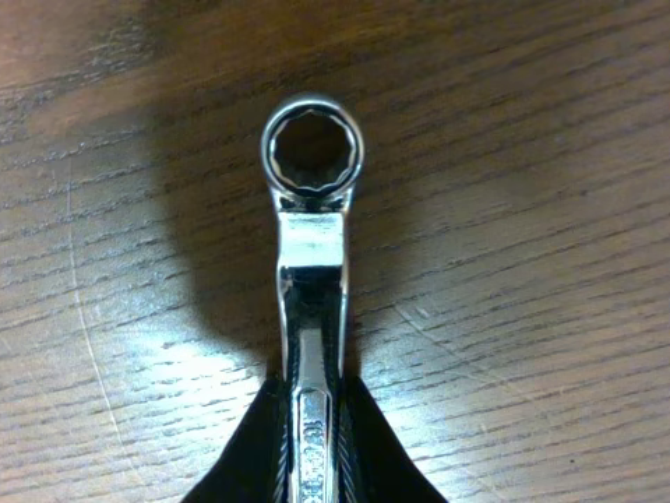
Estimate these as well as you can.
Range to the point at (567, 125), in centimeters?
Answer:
I'd say 7.5 centimeters.
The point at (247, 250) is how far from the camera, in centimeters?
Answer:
The depth is 8.1 centimeters.
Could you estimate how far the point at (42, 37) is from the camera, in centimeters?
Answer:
About 6.4 centimeters.
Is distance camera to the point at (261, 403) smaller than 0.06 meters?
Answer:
Nope.
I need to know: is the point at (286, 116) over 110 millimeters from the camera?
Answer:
Nope.
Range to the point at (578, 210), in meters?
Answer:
Looks like 0.081 meters.
